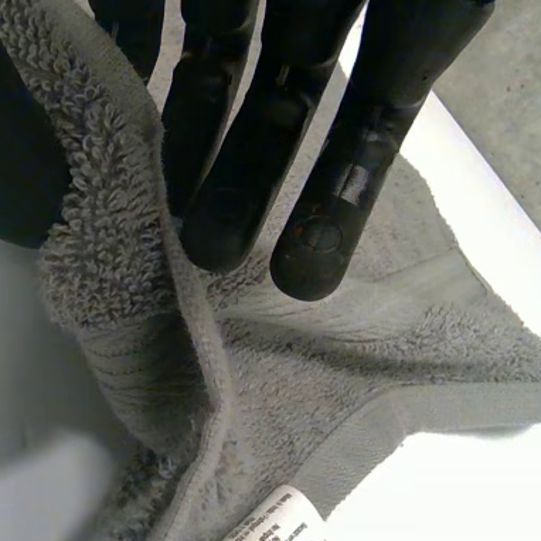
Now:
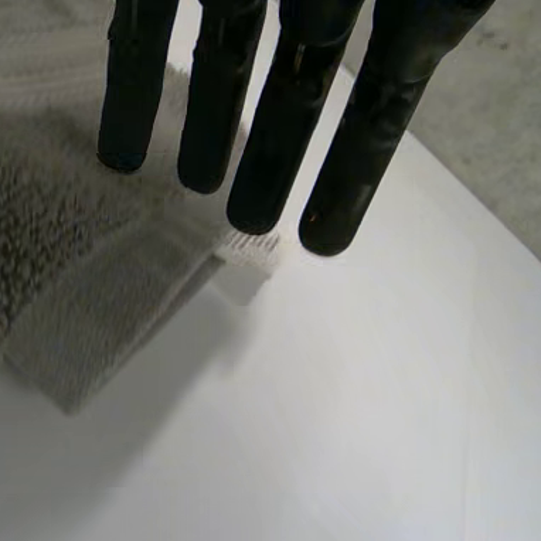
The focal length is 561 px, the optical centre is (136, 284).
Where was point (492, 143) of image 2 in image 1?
out of view
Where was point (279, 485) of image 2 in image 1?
out of view
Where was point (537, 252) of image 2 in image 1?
out of view
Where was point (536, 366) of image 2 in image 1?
out of view
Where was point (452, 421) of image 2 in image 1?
out of view
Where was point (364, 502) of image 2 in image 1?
out of view
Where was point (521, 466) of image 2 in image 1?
out of view
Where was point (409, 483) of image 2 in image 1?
out of view
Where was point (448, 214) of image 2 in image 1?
out of view
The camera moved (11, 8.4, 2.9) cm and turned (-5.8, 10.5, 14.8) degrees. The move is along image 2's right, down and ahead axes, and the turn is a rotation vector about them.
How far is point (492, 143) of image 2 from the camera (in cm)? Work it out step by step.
In image 1: out of view, so can't triangulate
Depth ≈ 56.2 cm
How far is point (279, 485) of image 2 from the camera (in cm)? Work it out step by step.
In image 1: out of view, so can't triangulate
Depth ≈ 16.5 cm
